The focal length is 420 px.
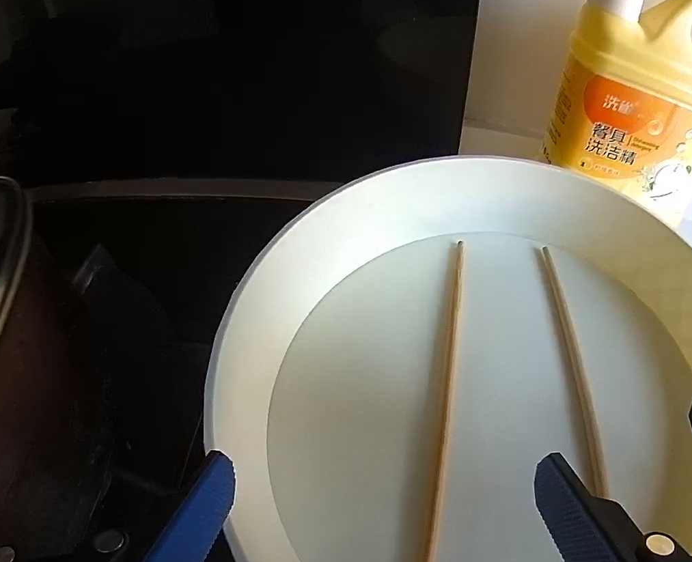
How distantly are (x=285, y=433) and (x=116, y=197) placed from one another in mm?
320

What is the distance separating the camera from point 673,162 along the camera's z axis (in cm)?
22.3

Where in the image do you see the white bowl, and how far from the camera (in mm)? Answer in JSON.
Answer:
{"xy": [242, 364], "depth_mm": 178}

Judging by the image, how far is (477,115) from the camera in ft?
1.114

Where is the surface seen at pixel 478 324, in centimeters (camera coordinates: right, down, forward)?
(7.4, 2.3, 22.6)

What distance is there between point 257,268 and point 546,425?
0.528 feet

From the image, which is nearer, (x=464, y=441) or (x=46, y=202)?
(x=464, y=441)

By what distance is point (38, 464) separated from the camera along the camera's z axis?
106mm

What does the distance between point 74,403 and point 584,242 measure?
0.296 metres

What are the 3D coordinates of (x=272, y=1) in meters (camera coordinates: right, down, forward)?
(-0.050, -0.181, 0.224)

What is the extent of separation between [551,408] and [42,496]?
0.772ft

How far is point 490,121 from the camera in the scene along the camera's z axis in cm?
34.0

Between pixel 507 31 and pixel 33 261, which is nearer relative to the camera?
pixel 33 261

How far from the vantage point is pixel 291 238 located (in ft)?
0.666

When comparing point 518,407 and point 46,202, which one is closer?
point 518,407

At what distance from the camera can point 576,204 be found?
23.4cm

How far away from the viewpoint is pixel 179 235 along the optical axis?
32.8 centimetres

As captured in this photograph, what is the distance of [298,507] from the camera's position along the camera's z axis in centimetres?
17.0
